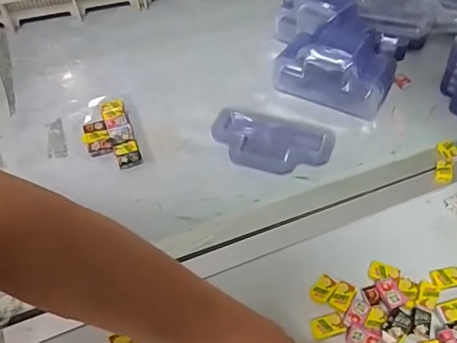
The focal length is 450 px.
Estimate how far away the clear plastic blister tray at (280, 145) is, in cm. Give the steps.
Edge pixels: (211, 131), (330, 157)
Physical size ≈ 14.1 cm
Size in pixels = √((330 − 211)² + (157 − 131)²) = 122 px
Depth = focal length × physical size / size in pixels = 450 × 14.1 / 122 = 52.0 cm
